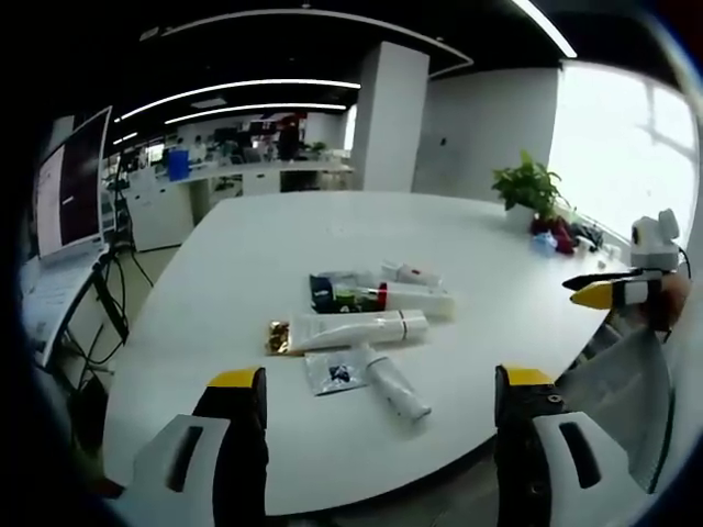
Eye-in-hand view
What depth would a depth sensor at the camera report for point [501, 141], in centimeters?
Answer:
The depth at point [501, 141] is 210.2 cm.
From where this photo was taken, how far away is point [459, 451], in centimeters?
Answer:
In this image, the depth of point [459, 451] is roughly 17.2 cm.
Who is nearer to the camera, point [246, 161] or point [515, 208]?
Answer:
Out of point [246, 161] and point [515, 208], closest to the camera is point [515, 208].
